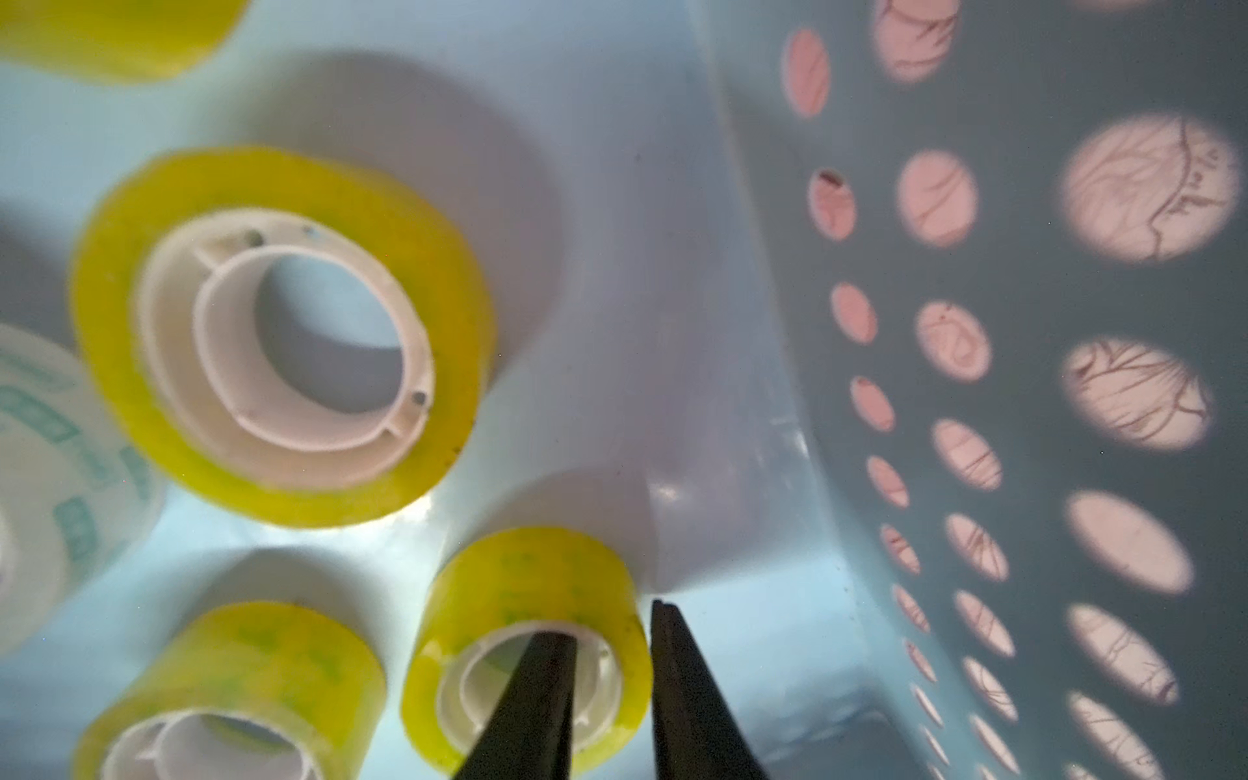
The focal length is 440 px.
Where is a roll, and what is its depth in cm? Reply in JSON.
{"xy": [188, 234], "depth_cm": 5.4}
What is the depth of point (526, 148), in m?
0.069
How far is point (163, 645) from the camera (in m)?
0.090
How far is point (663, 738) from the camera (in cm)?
7.0
